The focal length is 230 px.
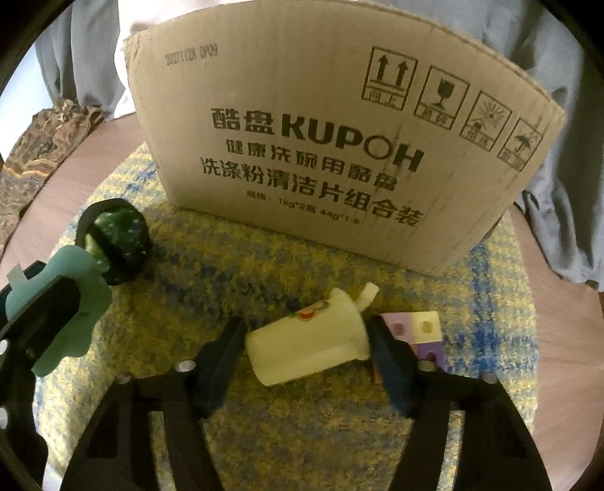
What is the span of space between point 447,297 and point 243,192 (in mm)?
166

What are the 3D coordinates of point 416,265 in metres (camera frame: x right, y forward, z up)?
(0.079, 0.153, -0.004)

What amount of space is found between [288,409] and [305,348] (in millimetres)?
45

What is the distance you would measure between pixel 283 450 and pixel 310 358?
0.061 m

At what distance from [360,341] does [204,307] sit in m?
0.097

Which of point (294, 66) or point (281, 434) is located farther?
point (281, 434)

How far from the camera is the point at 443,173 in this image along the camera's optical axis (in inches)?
3.47

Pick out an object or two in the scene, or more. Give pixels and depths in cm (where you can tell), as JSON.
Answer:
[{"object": "box", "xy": [325, 144], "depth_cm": 9.7}, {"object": "pale yellow bottle", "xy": [308, 340], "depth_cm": 10.2}, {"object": "mat", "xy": [302, 416], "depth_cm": 10.8}, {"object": "toy", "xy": [64, 302]}]

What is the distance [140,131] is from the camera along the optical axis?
0.278m

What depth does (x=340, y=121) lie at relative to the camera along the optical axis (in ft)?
0.278

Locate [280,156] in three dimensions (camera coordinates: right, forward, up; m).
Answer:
(-0.012, 0.109, 0.052)

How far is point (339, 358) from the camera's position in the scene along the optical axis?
10.2 centimetres

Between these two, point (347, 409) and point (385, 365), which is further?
point (347, 409)

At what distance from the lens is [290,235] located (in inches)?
6.71

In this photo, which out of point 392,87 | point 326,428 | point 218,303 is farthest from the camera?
point 218,303

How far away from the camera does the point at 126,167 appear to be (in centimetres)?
21.6

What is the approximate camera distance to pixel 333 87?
0.072m

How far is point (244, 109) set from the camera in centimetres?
8.9
